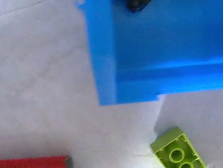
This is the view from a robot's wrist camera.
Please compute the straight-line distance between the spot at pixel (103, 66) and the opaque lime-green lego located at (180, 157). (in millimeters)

138 millimeters.

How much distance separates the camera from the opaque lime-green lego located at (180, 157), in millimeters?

209 millimeters.

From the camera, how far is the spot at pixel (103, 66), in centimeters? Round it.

11 centimeters.

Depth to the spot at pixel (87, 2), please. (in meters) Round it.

0.10 meters.

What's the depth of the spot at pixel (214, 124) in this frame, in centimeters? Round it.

23 centimeters.

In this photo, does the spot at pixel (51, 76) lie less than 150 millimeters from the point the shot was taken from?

No.

